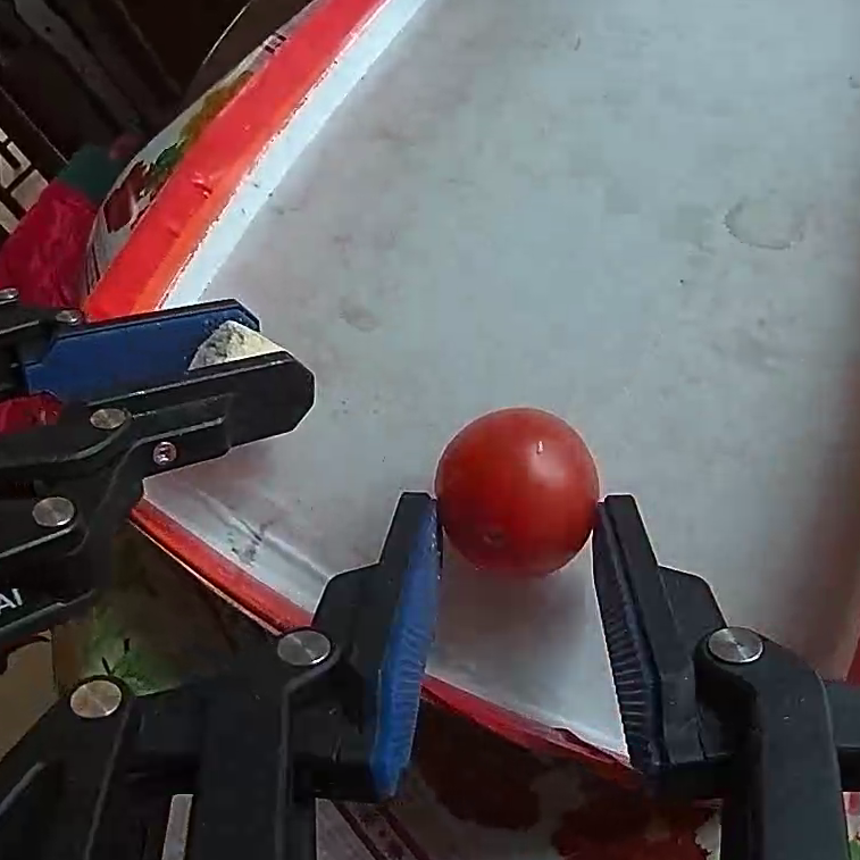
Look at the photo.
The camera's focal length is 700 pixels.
Would the red tomato at (515, 483) go between two walls 0.016 m apart?
(A) No
(B) Yes
A
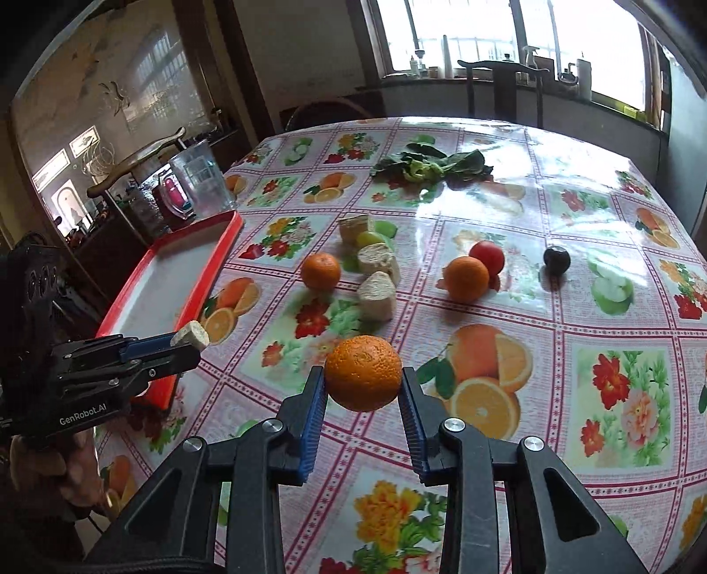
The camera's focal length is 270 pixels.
Would the orange at (362, 369) go between two walls 0.08 m apart?
(A) Yes
(B) No
A
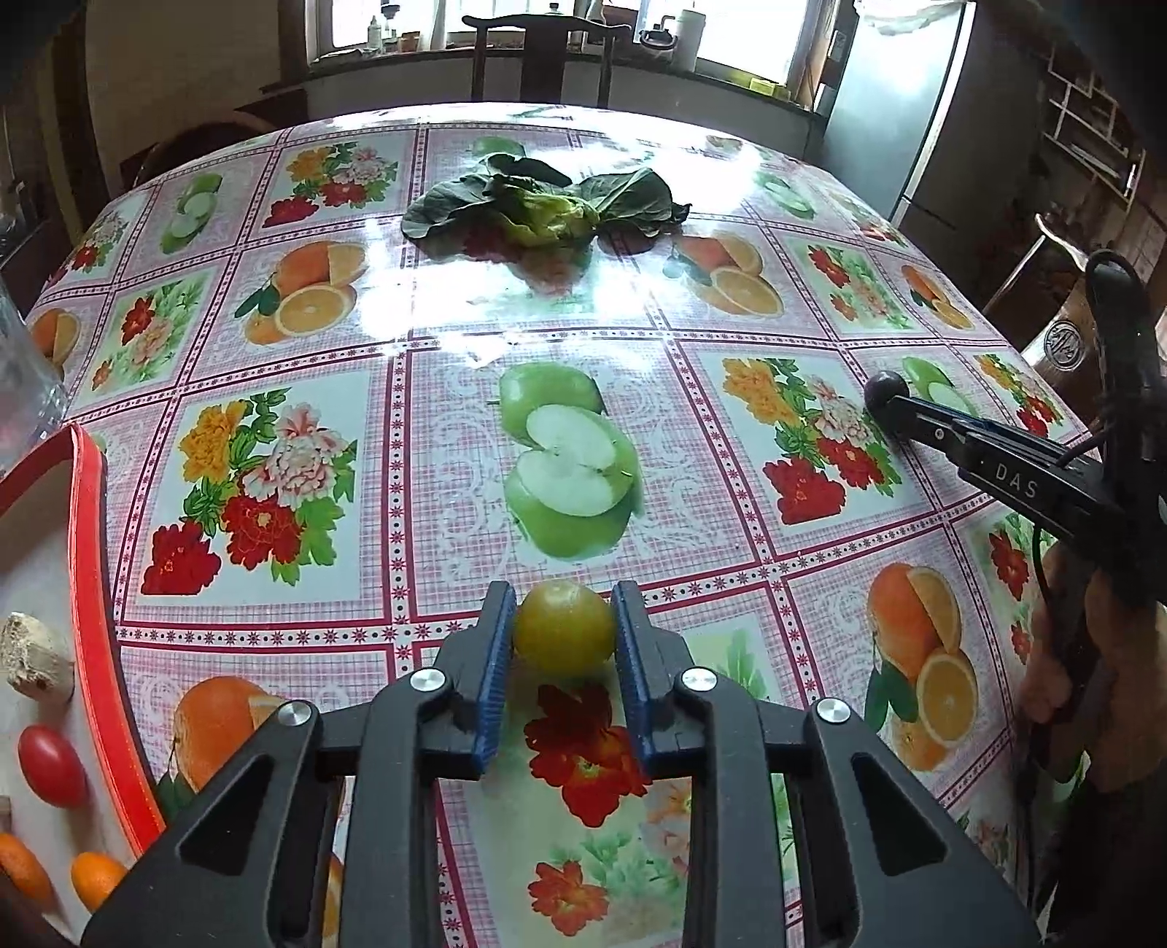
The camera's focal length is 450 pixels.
Would the yellow-green fruit at (565, 630) go between two walls 0.01 m apart?
(A) Yes
(B) No
B
